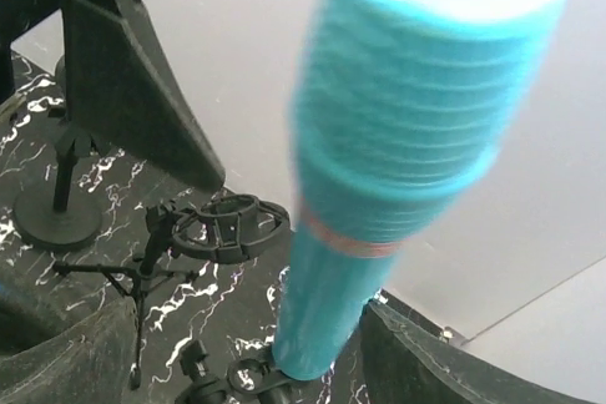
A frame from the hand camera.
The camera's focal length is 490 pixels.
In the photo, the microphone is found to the right of the gripper.
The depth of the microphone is eight centimetres.
